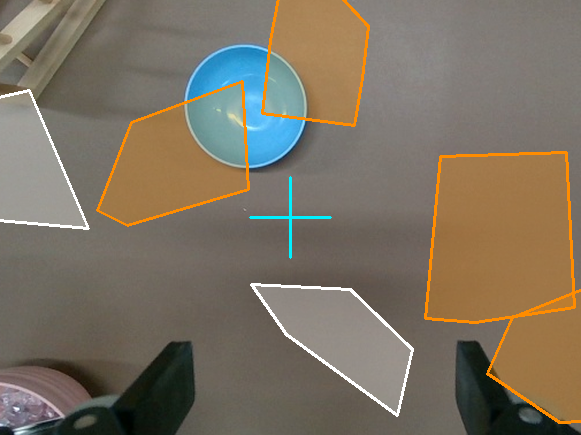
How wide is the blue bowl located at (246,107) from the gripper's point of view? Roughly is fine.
136 mm
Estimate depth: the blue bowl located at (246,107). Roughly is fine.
528 mm
